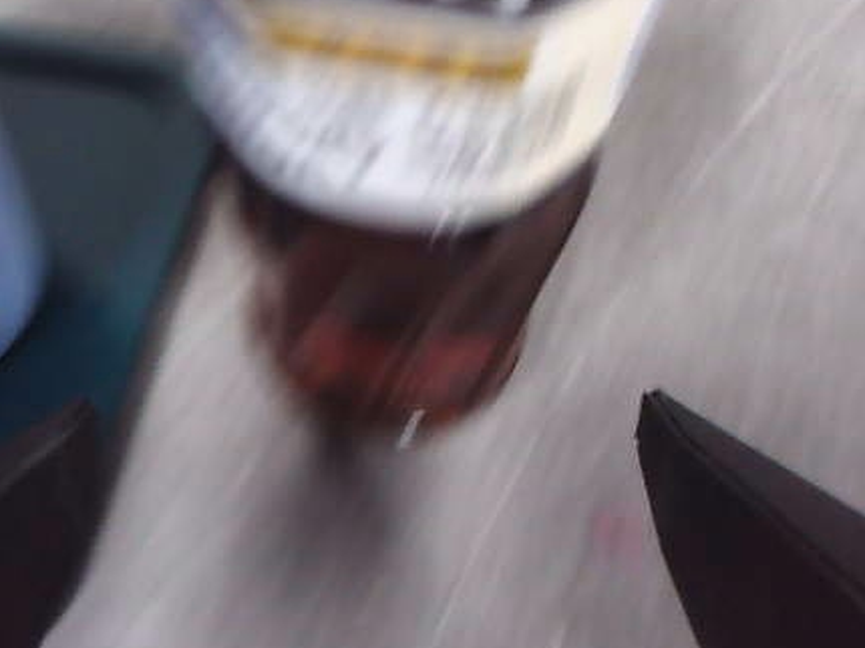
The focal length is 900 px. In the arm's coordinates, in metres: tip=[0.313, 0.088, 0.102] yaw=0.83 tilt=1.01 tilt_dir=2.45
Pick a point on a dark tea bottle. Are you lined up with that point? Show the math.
Dark tea bottle: at (413, 71)
Going straight down, the gripper lands at: (395, 576)
Error right in the image ~ 0.007 m
Error up in the image ~ 0.016 m
Image right, in the arm's axes = (cos(yaw), sin(yaw)) = (cos(0.83), sin(0.83)) = (0.675, 0.738)
Image up, in the arm's axes = (-sin(yaw), cos(yaw)) = (-0.738, 0.675)
Move = error right * image right + error up * image up = 0.007 * (0.675, 0.738) + 0.016 * (-0.738, 0.675) = (-0.007, 0.016) m
New position = tip + move = (0.313, 0.088) + (-0.007, 0.016) = (0.306, 0.104) m
Distance to move = sqrt((-0.007)**2 + 0.016**2) = 0.017 m
Lined up (within 0.02 m)? 0.017 < 0.02, so yes
